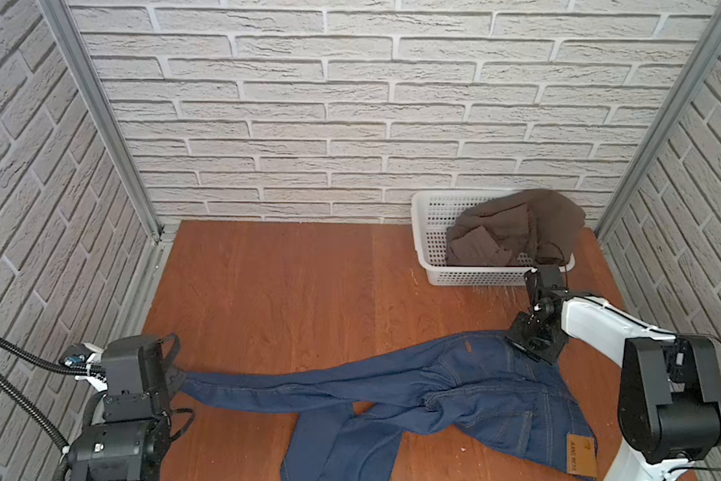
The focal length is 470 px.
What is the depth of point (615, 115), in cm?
103.6
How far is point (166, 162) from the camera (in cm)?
111.7
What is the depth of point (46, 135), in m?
0.836
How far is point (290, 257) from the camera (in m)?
1.203
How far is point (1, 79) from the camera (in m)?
0.725
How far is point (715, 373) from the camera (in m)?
0.524
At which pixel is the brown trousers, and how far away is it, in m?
(526, 227), 1.132 m
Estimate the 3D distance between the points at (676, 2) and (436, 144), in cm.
50.2
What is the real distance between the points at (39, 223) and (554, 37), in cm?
100.6
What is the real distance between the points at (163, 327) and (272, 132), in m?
0.502
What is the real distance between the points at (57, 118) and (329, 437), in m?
0.780
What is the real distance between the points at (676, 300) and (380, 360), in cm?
64.3
